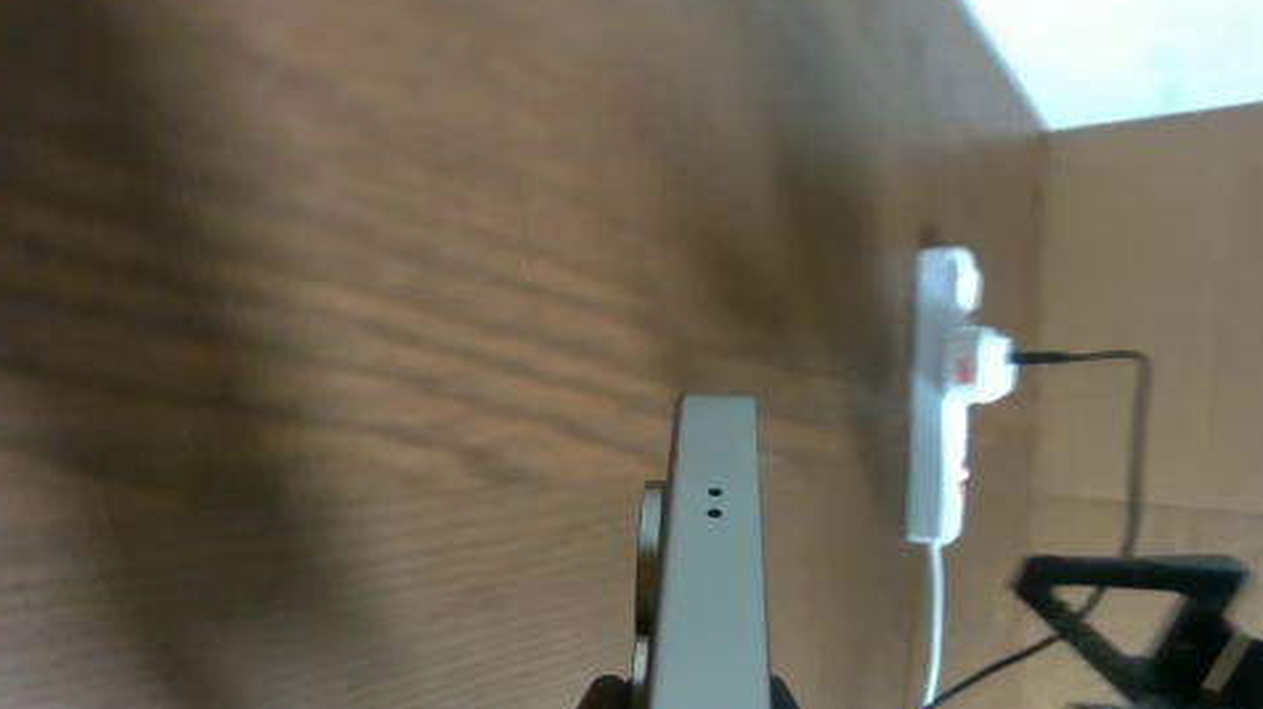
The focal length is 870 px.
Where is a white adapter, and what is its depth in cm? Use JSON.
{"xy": [961, 351], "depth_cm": 57.6}
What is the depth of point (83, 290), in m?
0.17
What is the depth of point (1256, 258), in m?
0.86
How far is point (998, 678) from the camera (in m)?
0.88
